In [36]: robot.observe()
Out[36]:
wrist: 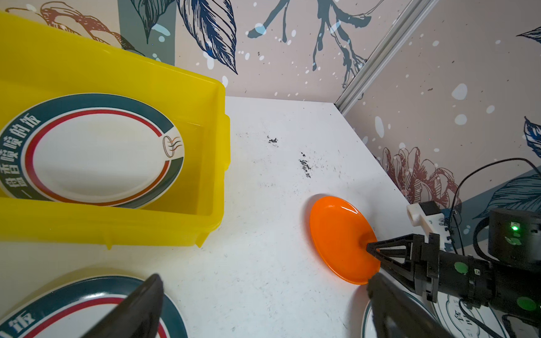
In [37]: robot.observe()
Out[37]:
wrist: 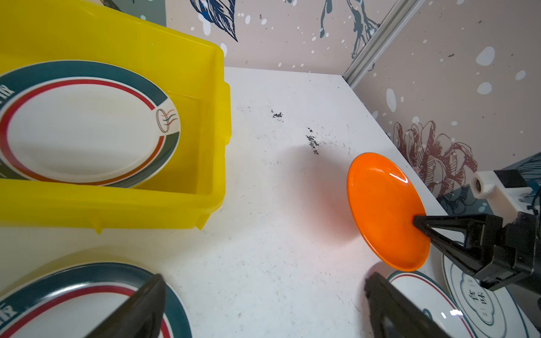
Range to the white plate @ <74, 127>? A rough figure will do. 242 mm
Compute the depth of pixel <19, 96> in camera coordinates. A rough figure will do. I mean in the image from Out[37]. 227 mm
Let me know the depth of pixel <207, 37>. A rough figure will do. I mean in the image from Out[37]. 409 mm
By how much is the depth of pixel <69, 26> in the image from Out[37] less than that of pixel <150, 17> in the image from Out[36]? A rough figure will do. 87 mm
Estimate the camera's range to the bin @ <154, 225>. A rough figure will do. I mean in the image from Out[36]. 190 mm
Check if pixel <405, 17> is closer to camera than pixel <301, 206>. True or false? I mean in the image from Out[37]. False
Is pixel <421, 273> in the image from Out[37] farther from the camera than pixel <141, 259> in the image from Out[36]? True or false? True
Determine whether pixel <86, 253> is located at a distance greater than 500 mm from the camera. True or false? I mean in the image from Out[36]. False
